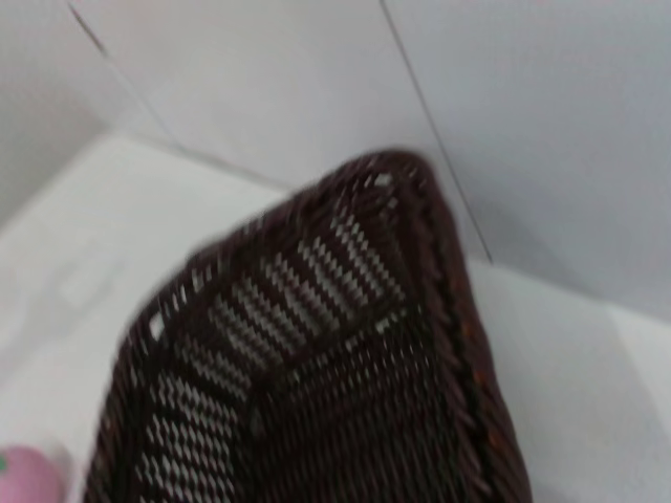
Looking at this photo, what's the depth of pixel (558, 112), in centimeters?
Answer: 29.5cm
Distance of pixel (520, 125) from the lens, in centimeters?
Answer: 31.7cm
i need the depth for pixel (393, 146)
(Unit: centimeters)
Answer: 41.0cm
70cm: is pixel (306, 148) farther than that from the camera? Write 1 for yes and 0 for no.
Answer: 0
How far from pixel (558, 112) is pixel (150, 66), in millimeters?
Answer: 398mm
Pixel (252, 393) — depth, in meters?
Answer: 0.460m
